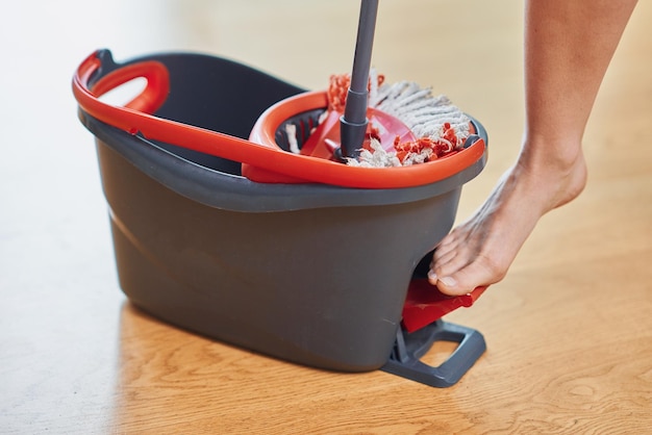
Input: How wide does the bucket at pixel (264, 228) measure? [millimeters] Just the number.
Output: 277
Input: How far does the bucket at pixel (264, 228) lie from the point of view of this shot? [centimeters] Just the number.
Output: 138.1
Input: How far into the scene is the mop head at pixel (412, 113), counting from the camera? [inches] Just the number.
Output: 57.9
